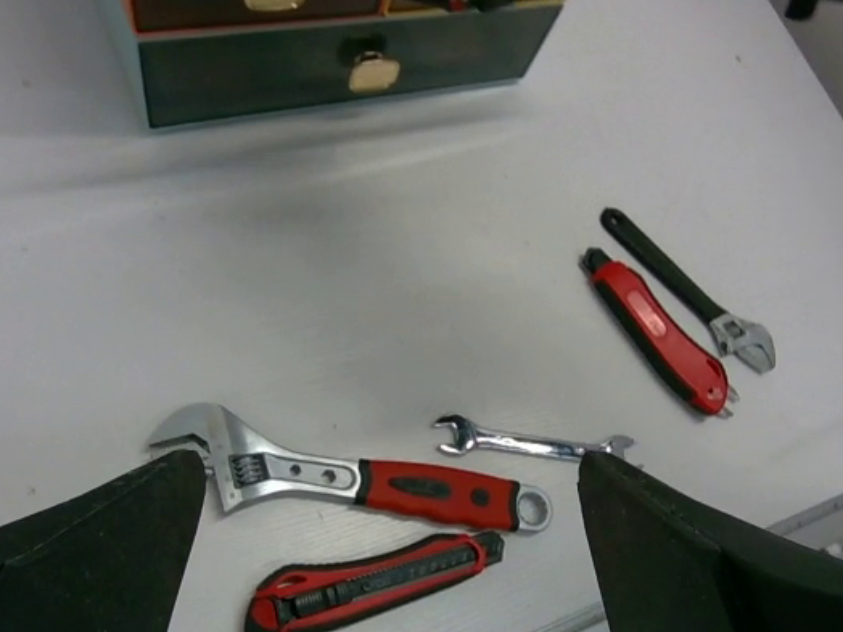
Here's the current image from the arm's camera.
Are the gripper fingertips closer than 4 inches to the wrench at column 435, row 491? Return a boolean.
false
